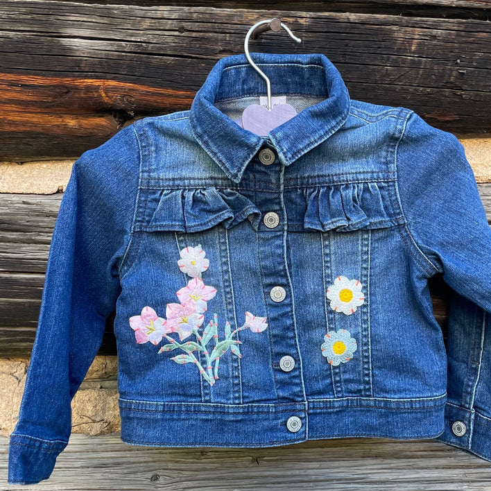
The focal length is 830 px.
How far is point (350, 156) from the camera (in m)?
0.726
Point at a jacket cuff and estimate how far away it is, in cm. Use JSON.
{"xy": [480, 436], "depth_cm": 74.6}
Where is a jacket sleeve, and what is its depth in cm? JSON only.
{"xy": [474, 299], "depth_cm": 71.7}
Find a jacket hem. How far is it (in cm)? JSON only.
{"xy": [274, 422], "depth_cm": 72.2}
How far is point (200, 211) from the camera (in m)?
0.720
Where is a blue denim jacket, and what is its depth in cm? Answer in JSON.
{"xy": [279, 281], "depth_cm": 72.3}
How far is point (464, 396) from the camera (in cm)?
75.2
